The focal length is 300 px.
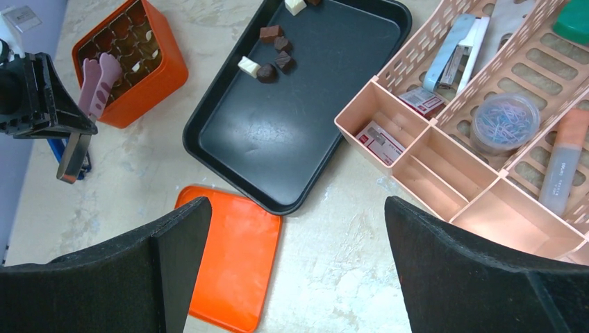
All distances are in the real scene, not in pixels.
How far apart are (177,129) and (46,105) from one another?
0.183m

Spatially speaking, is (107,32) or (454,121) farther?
(107,32)

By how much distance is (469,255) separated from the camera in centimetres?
7.7

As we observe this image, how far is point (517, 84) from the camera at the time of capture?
363mm

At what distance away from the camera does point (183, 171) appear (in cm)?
50.9

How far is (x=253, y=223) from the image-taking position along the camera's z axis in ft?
1.454

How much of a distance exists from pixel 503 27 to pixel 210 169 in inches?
17.23

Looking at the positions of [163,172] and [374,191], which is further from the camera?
[163,172]

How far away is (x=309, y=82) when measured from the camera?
0.461 meters

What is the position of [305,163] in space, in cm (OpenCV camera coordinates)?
(0.8, -1.2, 43.8)

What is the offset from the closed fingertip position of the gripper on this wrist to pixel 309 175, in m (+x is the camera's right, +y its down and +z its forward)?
(0.015, -0.010, 0.283)

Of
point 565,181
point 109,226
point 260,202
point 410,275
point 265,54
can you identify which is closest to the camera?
point 410,275

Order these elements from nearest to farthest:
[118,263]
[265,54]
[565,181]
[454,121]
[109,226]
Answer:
[118,263]
[565,181]
[454,121]
[265,54]
[109,226]

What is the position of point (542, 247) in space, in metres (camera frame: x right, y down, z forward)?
(0.255, 0.080, 0.314)

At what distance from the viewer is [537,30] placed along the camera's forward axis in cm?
36.5

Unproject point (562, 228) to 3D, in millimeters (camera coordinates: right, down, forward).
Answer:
(235, 51, 267)

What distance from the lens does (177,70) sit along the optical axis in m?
0.517

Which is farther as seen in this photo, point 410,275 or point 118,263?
point 410,275

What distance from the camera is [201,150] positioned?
1.631ft

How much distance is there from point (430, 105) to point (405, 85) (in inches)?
2.29

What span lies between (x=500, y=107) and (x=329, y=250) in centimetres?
26.4

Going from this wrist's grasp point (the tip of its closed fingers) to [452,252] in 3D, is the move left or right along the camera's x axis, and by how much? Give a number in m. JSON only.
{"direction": "right", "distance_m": 0.044}

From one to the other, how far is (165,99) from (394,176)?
43.1 centimetres

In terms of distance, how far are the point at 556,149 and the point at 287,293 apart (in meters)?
0.363

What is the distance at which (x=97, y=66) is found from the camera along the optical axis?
0.501 m

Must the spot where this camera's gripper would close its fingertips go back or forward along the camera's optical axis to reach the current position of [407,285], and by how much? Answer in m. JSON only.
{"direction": "back", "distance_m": 0.030}

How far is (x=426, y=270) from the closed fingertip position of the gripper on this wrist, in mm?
68
